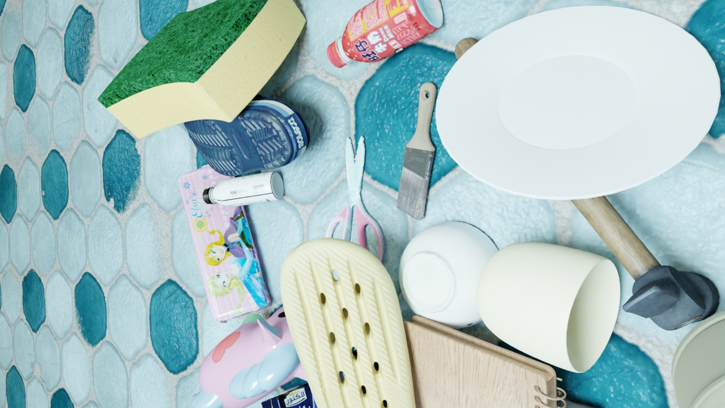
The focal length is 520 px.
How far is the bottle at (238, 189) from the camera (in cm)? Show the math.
Edges: (202, 196), (283, 184)
Real size ≈ 11.6 cm
Size in pixels = √((283 - 202)² + (196 - 184)²) = 82 px
Depth = focal length · real size / size in pixels = 520 · 11.6 / 82 = 73.6 cm
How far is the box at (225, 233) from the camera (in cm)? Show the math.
Edges: (202, 167), (243, 315)
Real size ≈ 23.7 cm
Size in pixels = √((243 - 202)² + (315 - 167)²) = 154 px
Depth = focal length · real size / size in pixels = 520 · 23.7 / 154 = 80.0 cm
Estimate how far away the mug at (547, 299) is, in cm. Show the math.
Edges: (476, 304), (619, 304)
Real size ≈ 12.7 cm
Size in pixels = 619 - 476 = 143 px
Depth = focal length · real size / size in pixels = 520 · 12.7 / 143 = 46.2 cm
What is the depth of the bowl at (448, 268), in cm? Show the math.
Edges: (452, 221), (452, 327)
Real size ≈ 11.0 cm
Size in pixels = 327 - 221 = 106 px
Depth = focal length · real size / size in pixels = 520 · 11.0 / 106 = 54.0 cm
